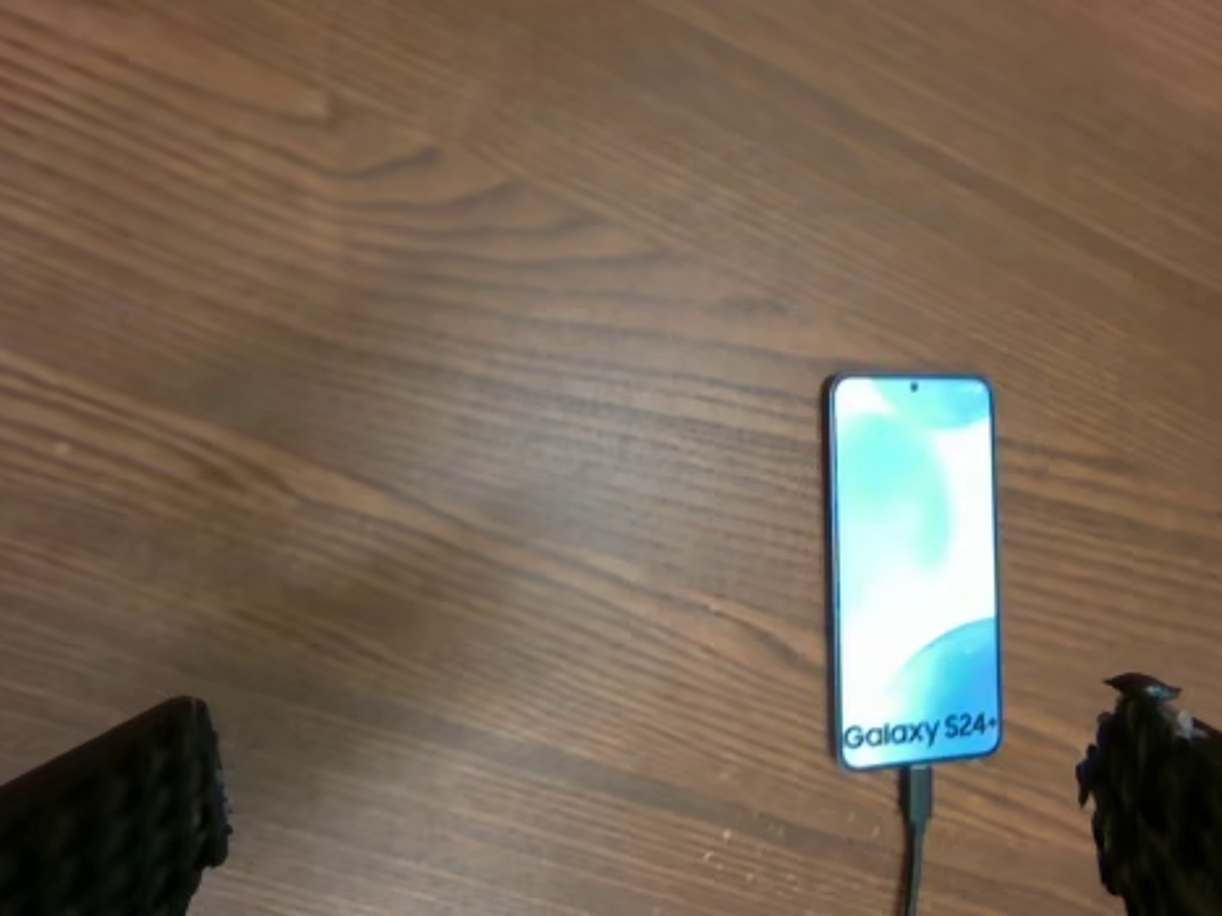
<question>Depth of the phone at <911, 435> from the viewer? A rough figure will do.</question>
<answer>35 cm</answer>
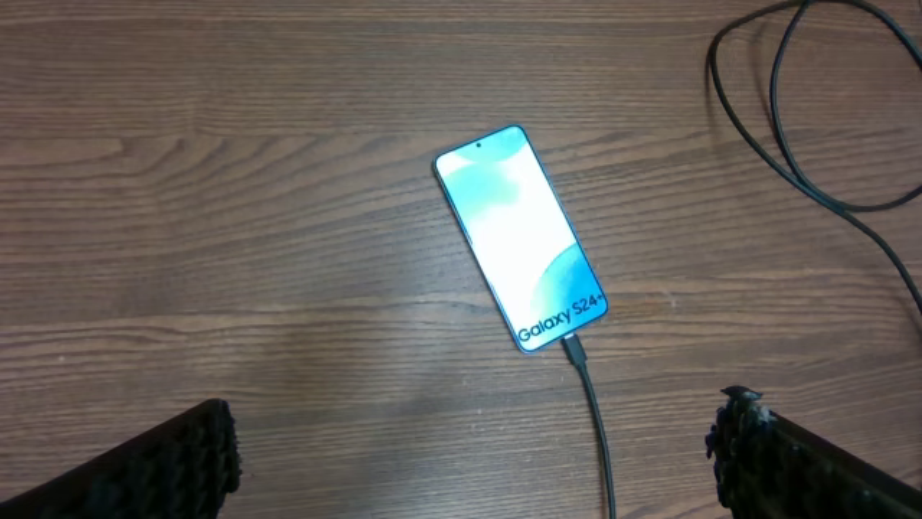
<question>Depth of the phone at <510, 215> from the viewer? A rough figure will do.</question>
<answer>34 cm</answer>
